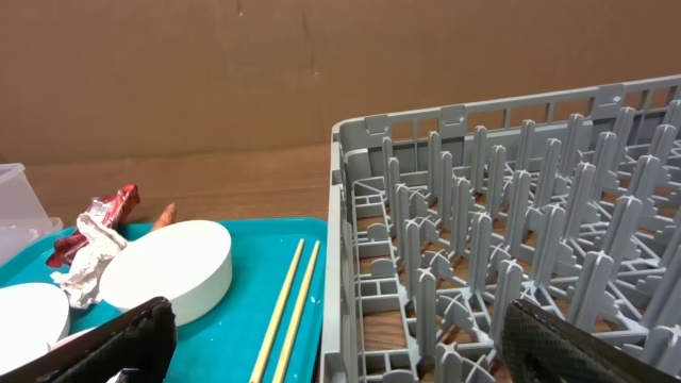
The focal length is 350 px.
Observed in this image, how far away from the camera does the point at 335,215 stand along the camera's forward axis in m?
0.26

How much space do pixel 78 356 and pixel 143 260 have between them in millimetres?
326

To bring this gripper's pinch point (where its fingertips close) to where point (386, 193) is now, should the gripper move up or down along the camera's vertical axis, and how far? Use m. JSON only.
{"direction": "up", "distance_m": 0.031}

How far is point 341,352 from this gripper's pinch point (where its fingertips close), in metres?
0.08

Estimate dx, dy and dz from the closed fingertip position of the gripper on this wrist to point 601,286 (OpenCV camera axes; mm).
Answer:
(168, 26, 122)

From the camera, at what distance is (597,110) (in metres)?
0.41

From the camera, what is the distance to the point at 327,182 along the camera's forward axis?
50.9cm

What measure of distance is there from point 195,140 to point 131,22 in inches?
8.66

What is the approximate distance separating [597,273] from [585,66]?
1.414ft

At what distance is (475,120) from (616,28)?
0.26 meters

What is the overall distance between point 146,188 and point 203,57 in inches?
9.56

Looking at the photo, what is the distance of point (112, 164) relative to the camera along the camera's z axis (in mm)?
708

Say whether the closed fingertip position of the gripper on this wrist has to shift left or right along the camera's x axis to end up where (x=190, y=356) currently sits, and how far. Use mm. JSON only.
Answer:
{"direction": "left", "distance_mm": 121}

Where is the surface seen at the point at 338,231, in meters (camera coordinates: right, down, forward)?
(0.001, 0.029, 0.241)

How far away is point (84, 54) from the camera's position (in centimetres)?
61.4

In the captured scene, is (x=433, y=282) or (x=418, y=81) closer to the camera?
(x=433, y=282)

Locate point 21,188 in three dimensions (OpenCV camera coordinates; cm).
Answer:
(-41.4, -0.2, 44.9)

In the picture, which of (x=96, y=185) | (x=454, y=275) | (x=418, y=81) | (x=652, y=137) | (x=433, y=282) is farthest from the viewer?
(x=96, y=185)

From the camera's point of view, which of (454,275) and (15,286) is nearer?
(454,275)

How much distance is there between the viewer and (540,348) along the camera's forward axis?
0.257ft

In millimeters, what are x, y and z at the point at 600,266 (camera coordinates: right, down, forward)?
(163, 47, 212)

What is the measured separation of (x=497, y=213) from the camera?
0.37 metres

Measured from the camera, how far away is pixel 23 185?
450mm

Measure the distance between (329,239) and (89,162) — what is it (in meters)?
0.73

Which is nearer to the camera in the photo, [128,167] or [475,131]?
[475,131]

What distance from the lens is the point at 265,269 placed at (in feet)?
1.19

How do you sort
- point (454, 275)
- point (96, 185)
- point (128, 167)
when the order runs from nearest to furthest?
point (454, 275) < point (96, 185) < point (128, 167)
